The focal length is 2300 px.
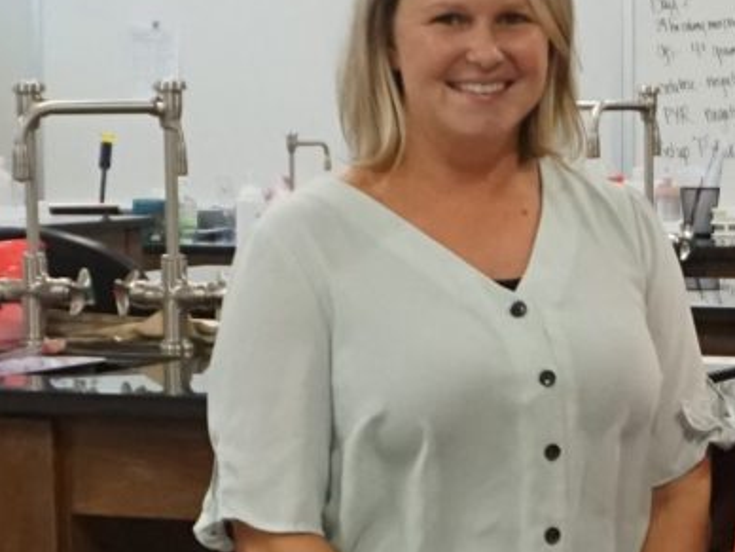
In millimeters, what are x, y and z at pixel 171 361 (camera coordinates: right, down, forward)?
(-234, 103, 2828)

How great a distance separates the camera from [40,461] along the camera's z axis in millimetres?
2474

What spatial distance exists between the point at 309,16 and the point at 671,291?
5.42 metres

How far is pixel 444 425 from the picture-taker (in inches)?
69.3

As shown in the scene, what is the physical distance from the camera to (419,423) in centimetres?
176

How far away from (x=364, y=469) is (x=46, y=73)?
6032 millimetres

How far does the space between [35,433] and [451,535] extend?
0.79 meters

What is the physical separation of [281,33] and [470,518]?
557 cm

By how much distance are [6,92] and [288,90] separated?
1.06m

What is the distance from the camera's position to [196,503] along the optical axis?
7.95 feet

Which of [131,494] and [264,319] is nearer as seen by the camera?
[264,319]

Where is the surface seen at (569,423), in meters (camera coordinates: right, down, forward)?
(0.16, 0.11, 1.78)

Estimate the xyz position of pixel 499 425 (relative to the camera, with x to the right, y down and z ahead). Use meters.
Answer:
(0.10, 0.11, 1.77)

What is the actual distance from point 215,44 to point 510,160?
5.54 metres

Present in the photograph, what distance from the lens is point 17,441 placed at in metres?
2.48

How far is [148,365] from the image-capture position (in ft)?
9.10

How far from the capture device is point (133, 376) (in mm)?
2622

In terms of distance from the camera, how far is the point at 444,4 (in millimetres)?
1778

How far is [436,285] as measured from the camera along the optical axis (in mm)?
1779
